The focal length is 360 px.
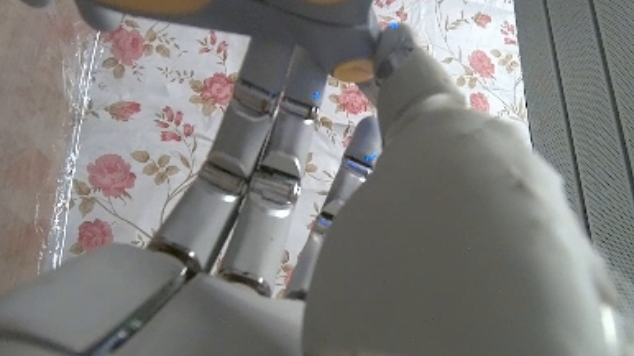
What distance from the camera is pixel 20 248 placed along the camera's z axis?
0.45 meters

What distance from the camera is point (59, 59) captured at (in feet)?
1.76

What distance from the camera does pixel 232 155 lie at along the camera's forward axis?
0.12 meters

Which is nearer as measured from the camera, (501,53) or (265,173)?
(265,173)

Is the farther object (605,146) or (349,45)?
(605,146)

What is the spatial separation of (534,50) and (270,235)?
6.334 ft

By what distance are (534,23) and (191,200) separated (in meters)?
1.99

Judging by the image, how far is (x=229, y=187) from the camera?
11.1cm

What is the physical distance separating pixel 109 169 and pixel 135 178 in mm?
39

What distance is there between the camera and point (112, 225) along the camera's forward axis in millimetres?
566

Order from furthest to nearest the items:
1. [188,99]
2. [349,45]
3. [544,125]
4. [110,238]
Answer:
[544,125]
[188,99]
[110,238]
[349,45]

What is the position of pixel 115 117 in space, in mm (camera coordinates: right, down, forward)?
(-317, -86, 611)

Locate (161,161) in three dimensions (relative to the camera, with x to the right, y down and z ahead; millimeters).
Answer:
(-248, -21, 607)

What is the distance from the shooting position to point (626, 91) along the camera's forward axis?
1.26 meters

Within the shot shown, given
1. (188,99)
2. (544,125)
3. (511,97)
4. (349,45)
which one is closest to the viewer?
(349,45)

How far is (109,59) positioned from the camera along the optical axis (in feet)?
2.08

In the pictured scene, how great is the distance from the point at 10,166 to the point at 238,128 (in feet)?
1.48

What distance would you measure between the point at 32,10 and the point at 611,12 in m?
1.72

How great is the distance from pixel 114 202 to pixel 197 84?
0.23 metres

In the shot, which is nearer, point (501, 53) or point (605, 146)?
point (501, 53)

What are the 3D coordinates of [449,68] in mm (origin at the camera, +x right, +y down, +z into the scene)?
(280, -211, 777)

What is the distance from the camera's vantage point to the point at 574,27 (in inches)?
58.51

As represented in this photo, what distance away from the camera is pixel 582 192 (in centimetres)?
138.2
